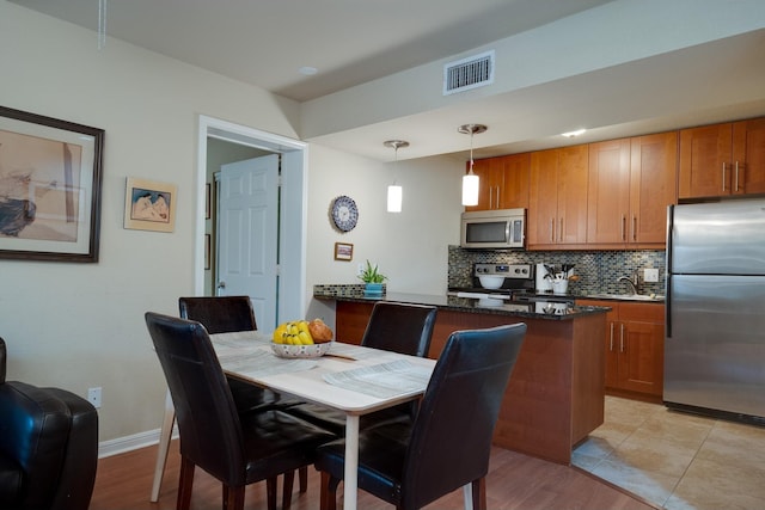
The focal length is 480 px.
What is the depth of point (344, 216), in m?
3.961
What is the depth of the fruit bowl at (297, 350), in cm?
186.5
